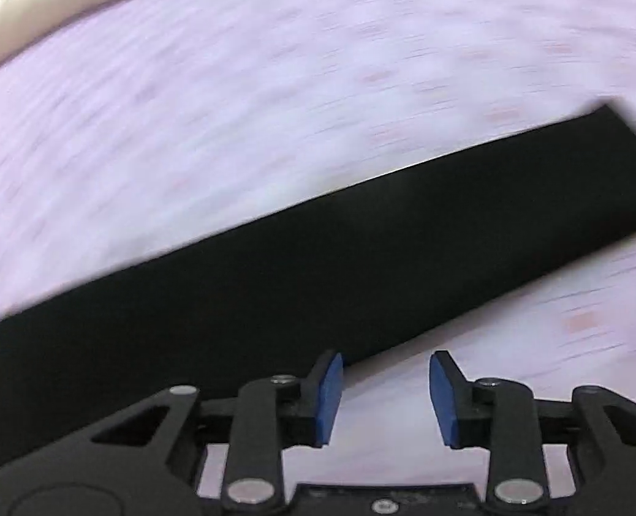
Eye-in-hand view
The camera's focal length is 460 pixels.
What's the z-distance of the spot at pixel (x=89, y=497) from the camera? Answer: 2.1 inches
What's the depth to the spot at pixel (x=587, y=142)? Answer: 8.5 inches
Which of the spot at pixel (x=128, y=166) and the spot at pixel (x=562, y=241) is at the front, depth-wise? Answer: the spot at pixel (x=562, y=241)
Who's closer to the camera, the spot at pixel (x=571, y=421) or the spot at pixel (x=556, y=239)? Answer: the spot at pixel (x=571, y=421)
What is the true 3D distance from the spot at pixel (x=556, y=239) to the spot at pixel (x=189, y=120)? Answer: 10.4 inches
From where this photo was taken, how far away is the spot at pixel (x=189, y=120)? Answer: 12.7 inches
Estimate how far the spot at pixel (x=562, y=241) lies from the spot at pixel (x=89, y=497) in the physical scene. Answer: 8.1 inches
